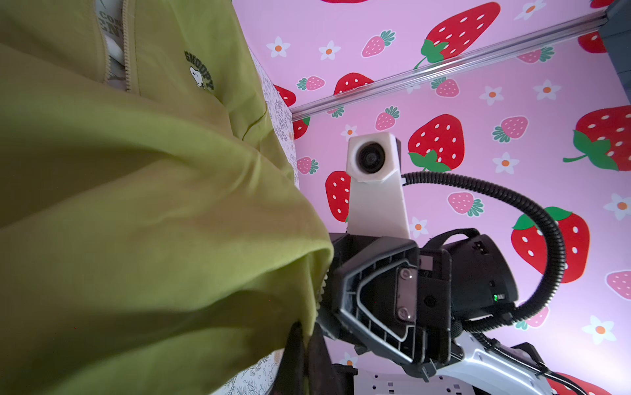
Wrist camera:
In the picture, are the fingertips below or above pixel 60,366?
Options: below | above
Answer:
above
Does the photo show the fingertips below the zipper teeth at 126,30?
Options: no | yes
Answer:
yes
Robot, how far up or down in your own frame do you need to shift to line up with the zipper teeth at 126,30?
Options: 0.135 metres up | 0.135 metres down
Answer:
0.135 metres up
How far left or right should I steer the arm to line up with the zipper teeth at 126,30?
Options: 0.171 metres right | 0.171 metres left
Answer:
0.171 metres left
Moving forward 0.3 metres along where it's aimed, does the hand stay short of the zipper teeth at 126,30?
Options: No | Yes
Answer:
No
